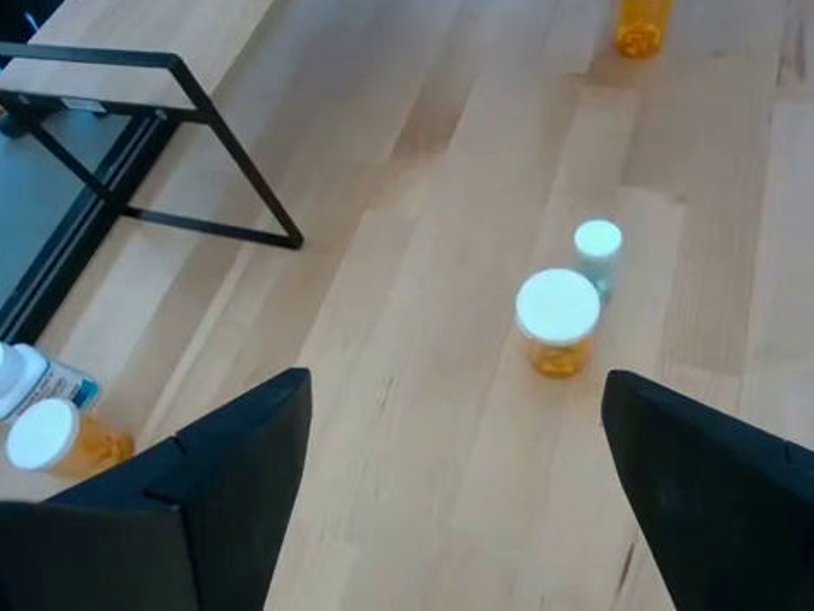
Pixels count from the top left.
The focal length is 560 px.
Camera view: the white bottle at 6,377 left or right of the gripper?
left
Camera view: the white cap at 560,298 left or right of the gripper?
right
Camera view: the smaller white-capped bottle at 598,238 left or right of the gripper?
right
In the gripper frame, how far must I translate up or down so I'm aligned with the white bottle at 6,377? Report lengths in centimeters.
down 11.3
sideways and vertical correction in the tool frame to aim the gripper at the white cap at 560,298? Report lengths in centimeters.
right 7.4 and down 4.6
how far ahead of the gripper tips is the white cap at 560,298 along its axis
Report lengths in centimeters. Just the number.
19.5
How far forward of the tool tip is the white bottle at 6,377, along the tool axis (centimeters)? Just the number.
22.8
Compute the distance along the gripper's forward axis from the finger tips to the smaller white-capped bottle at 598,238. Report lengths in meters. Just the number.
0.223
